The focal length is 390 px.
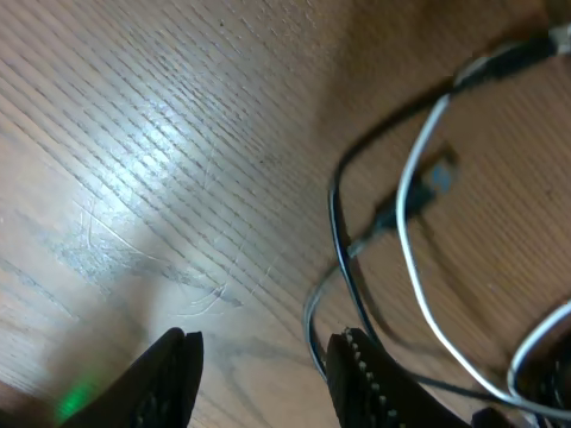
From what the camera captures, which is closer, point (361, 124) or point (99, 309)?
point (361, 124)

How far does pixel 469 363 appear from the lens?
0.232 m

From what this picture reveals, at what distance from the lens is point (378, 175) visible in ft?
0.592

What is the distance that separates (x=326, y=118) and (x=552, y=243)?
0.129 meters

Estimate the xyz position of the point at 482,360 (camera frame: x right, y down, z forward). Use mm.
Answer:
(115, 86, 231)

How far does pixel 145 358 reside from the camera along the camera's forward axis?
0.075 metres

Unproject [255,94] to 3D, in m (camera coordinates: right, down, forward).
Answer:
(-0.013, -0.051, 0.165)

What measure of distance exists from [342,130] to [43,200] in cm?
15.1

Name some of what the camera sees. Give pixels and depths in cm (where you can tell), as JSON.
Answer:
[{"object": "black cable", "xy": [336, 227]}, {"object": "small plug", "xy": [435, 178], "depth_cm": 18.1}, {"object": "white cable", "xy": [413, 270]}]

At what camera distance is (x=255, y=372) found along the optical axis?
23.8 centimetres

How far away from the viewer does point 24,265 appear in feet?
0.674

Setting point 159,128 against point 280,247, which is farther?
point 280,247

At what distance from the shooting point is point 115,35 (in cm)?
15.4

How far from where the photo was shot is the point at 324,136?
0.566ft

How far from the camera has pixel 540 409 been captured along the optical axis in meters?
0.244

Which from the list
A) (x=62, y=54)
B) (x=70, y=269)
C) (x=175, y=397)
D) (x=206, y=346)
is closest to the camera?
(x=175, y=397)

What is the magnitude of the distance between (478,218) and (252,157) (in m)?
0.112

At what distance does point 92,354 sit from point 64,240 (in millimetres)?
83
